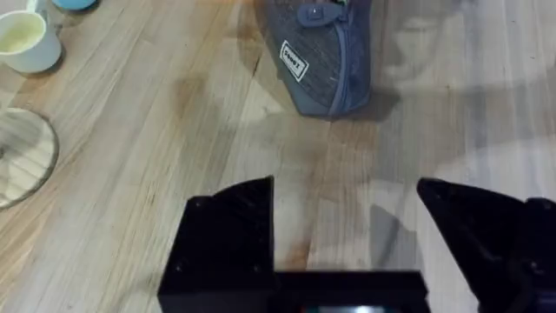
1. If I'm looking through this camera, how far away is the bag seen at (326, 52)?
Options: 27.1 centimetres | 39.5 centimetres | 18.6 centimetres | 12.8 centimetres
27.1 centimetres
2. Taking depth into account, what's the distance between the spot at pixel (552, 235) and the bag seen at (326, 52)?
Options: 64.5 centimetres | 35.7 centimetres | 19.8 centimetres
19.8 centimetres
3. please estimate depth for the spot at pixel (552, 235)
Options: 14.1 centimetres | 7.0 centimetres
14.1 centimetres
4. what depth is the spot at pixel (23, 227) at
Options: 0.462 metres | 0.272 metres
0.272 metres
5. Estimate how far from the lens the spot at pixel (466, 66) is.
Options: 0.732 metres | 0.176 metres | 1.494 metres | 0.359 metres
0.359 metres
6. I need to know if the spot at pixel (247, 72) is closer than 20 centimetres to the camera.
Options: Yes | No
No
